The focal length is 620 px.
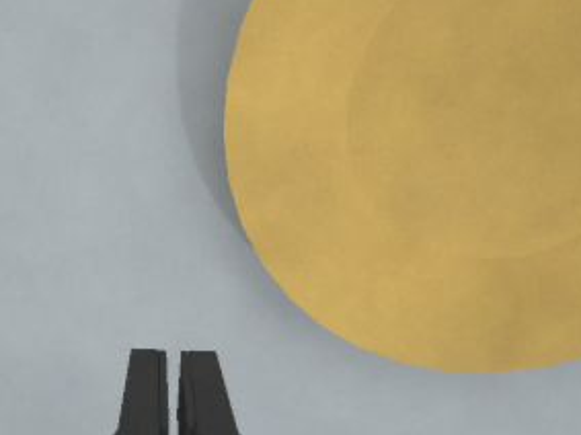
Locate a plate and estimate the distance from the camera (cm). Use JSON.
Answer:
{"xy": [526, 83], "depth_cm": 22.8}

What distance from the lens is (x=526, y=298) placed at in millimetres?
256

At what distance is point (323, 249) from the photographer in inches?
9.11

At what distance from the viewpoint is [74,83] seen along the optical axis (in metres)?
0.201

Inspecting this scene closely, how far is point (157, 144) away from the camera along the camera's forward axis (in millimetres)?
216

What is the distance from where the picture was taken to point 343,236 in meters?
0.233

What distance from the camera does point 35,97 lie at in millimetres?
200

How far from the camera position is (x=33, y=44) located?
0.193 metres

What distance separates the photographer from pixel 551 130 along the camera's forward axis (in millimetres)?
237
